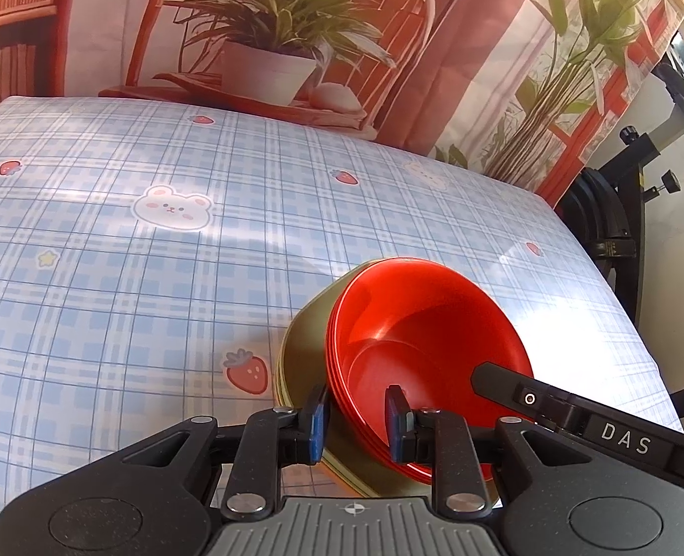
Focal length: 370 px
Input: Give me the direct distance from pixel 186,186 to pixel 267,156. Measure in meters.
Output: 0.107
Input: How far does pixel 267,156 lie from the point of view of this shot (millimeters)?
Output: 377
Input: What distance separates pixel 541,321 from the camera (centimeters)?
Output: 35.7
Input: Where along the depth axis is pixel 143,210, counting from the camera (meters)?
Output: 0.265
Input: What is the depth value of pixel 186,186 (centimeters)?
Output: 30.1
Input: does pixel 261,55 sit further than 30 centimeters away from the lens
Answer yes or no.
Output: yes
